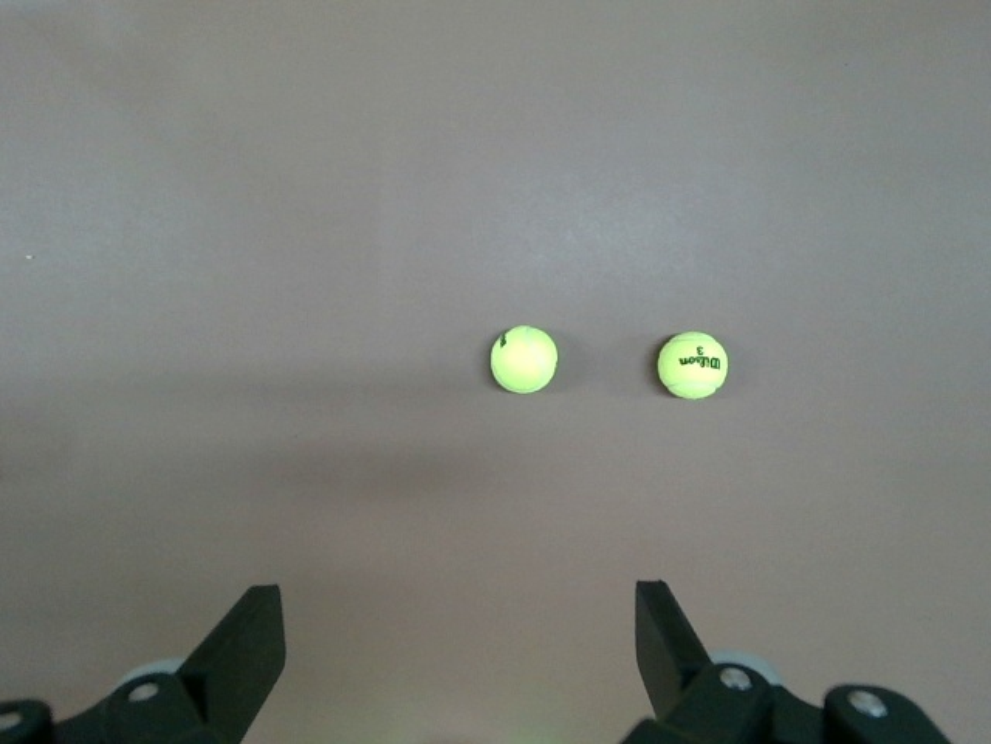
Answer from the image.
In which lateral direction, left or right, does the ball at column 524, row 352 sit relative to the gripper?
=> right
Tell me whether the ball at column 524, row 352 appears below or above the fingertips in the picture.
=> above
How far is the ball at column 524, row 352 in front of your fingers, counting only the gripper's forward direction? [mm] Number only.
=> 423
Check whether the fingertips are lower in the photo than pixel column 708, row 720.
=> no
